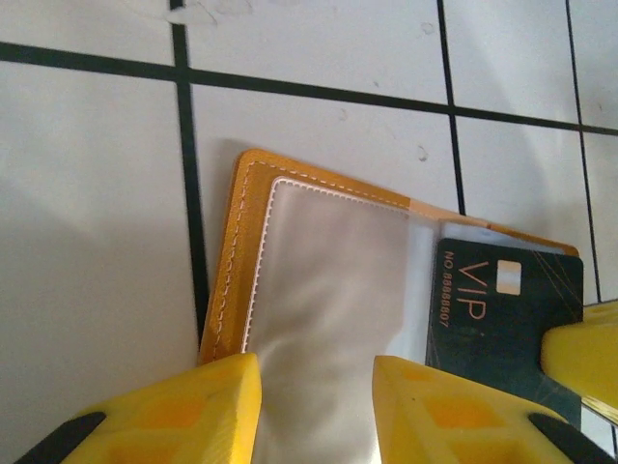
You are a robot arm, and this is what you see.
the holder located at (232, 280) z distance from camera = 3.8 inches
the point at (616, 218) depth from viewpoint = 8.2 inches
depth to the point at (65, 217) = 3.1 inches
